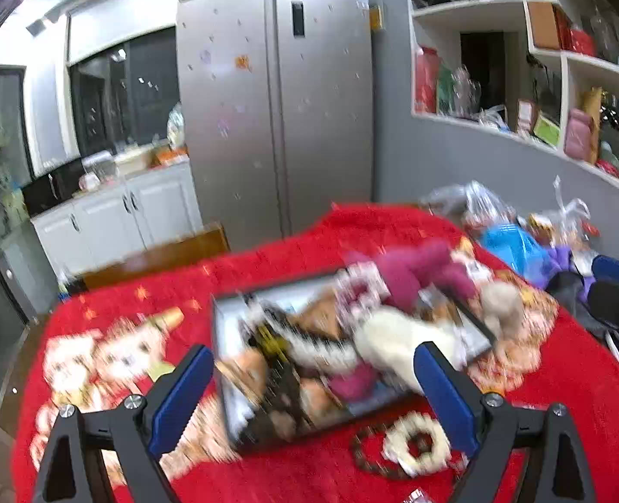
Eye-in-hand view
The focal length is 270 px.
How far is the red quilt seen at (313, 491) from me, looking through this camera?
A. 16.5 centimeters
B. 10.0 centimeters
A.
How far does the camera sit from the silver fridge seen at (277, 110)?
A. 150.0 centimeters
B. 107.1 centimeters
B.
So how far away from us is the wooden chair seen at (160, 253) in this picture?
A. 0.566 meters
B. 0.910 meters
A.
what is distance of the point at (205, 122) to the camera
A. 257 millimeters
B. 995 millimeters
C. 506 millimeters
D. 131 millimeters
B.
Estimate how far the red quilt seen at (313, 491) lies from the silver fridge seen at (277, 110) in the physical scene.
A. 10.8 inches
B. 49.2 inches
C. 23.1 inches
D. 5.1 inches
B.
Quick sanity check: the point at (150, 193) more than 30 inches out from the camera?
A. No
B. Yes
B.
